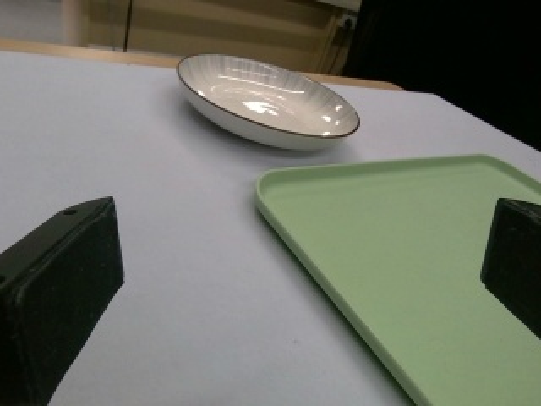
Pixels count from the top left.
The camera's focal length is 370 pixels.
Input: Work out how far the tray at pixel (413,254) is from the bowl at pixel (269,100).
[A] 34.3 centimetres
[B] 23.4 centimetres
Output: [B] 23.4 centimetres
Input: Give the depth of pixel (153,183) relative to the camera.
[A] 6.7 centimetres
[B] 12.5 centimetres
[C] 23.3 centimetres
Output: [C] 23.3 centimetres
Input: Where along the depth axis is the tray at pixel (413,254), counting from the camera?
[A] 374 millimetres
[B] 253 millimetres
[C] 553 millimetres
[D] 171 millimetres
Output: [B] 253 millimetres
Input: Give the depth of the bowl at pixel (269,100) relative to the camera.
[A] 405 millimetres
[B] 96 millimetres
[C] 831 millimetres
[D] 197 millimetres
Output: [A] 405 millimetres
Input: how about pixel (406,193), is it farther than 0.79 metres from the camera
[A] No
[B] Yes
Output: [A] No
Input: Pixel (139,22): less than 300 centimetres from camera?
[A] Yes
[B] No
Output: [A] Yes
